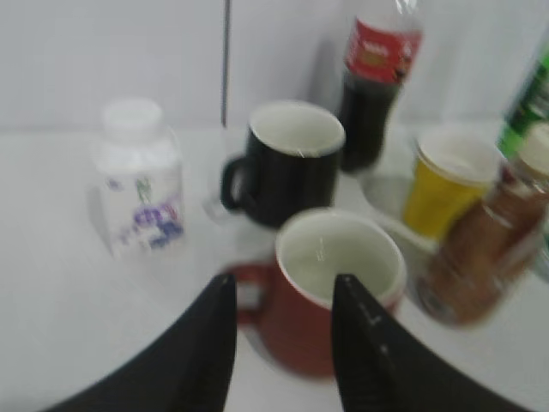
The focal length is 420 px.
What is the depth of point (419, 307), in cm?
32.9
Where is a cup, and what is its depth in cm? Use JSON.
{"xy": [285, 176], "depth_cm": 33.8}
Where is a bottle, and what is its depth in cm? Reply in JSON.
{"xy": [138, 158], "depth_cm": 28.1}
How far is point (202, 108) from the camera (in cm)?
48.5
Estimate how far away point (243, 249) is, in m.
0.356
